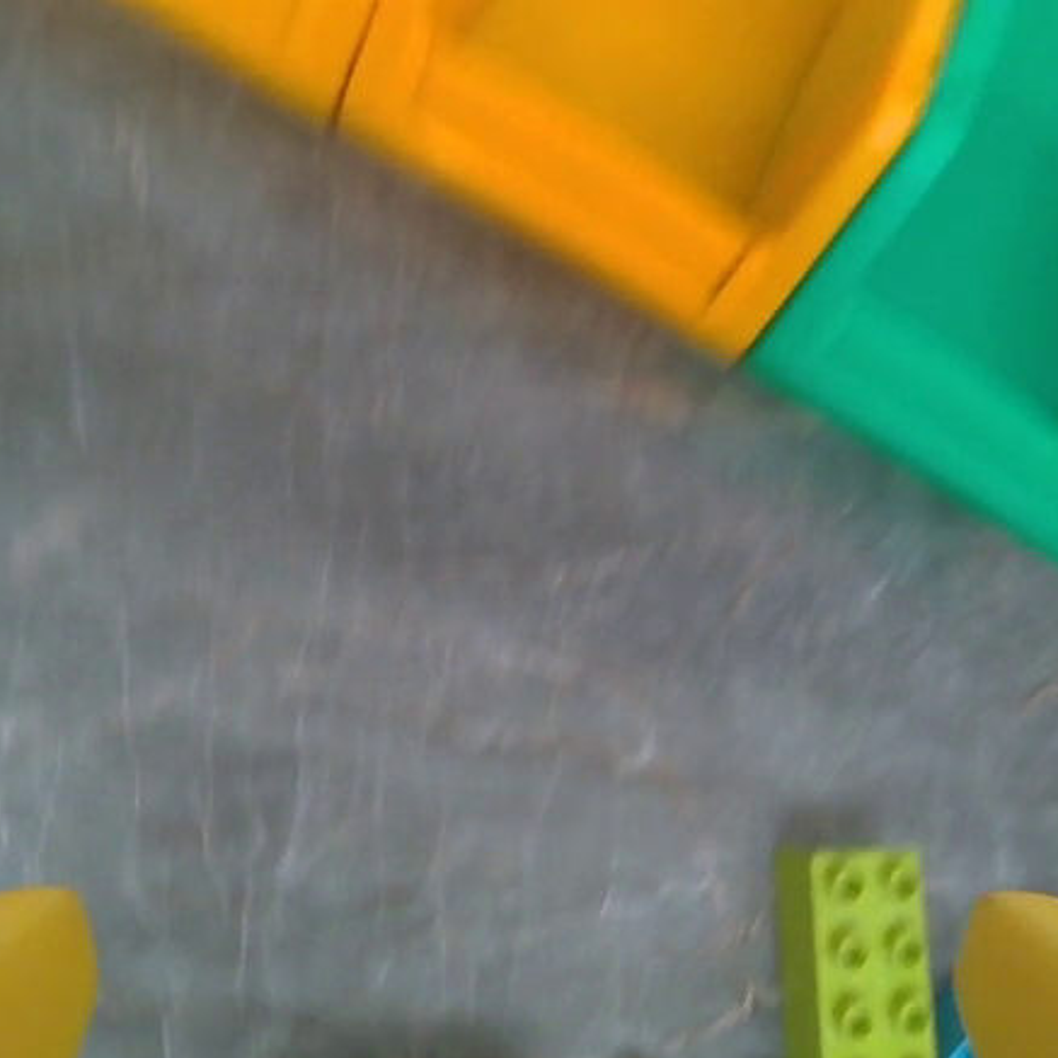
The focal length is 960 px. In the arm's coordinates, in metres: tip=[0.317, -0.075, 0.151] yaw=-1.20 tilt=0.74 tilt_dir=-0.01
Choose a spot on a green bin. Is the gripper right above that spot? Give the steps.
Green bin: at (1056, 267)
Going straight down, the gripper lands at: (338, 862)
Offset right in the image ≈ 0.238 m
Offset up in the image ≈ 0.190 m
Image right, in the arm's axes = (cos(yaw), sin(yaw)) = (cos(-1.20), sin(-1.20)) = (0.362, -0.932)
Image up, in the arm's axes = (-sin(yaw), cos(yaw)) = (0.932, 0.362)
Move = offset right * image right + offset up * image up = 0.238 * (0.362, -0.932) + 0.190 * (0.932, 0.362) = (0.263, -0.153) m
Target = tip + move = (0.317, -0.075) + (0.263, -0.153) = (0.580, -0.228) m
Length of the move = sqrt(0.263^2 + (-0.153)^2) = 0.304 m
Lined up (within 0.02 m)? 0.304 >= 0.02, so no
